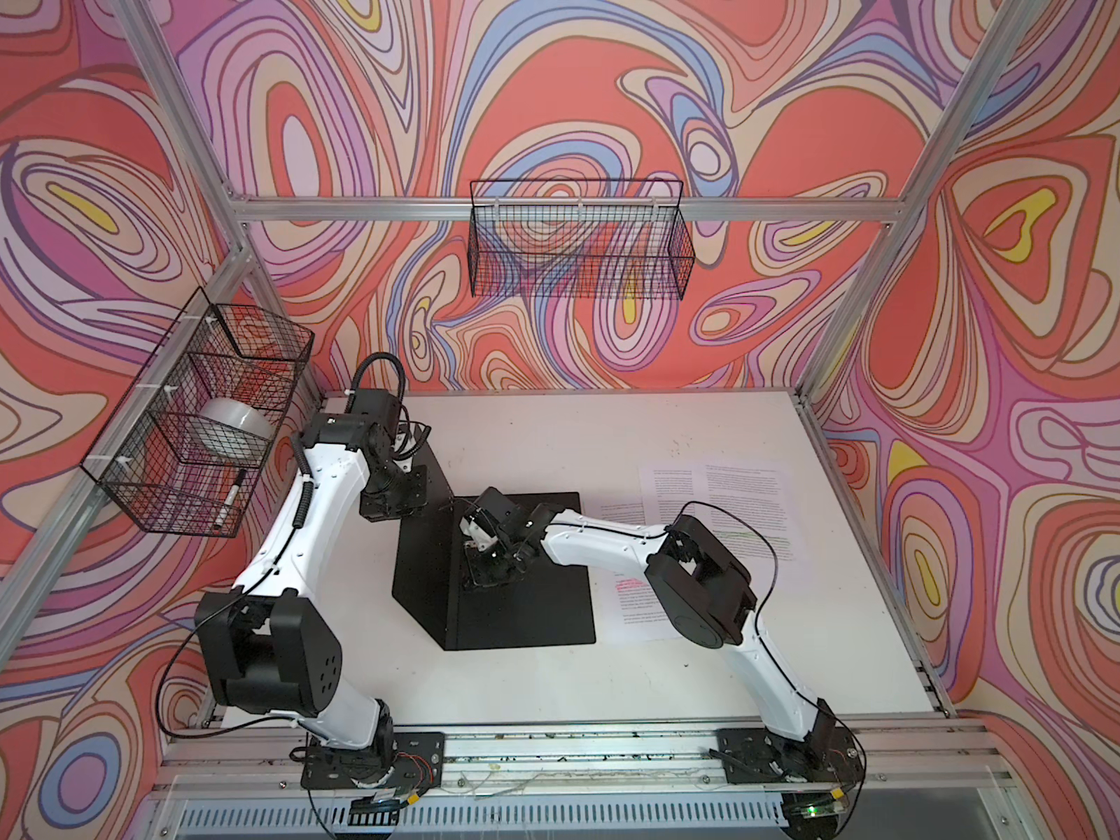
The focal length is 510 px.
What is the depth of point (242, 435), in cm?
71.6
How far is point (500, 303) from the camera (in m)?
1.098
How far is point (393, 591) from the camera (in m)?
0.672
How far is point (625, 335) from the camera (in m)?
1.171
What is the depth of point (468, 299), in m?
1.093
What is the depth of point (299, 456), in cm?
53.4
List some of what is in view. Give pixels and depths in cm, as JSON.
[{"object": "white tape roll", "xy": [239, 414], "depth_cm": 75.2}]
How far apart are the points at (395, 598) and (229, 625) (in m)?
0.243
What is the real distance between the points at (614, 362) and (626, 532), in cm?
68.3
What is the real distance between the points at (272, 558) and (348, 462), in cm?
12.4
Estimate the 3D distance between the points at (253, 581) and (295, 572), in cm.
3.5
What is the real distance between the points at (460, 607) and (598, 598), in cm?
24.4
